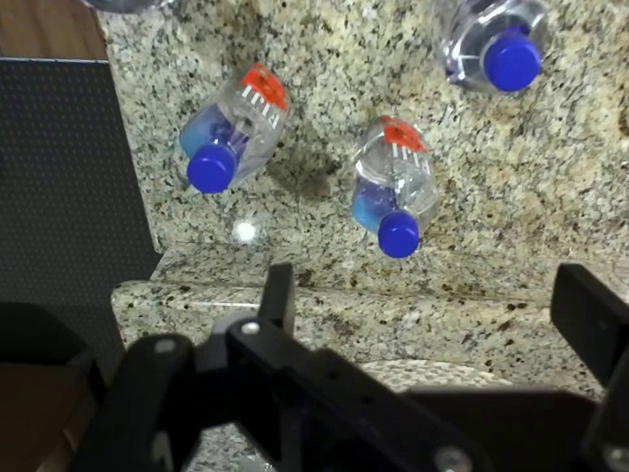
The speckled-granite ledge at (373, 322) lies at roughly 0.485 m from the camera.
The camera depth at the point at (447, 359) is 0.503 m.
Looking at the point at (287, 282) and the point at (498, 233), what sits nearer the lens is the point at (287, 282).
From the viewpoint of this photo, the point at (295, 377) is 0.092 m away.
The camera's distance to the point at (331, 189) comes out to 0.536 m.
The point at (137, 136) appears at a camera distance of 0.523 m.
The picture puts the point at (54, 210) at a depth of 1.649 m.
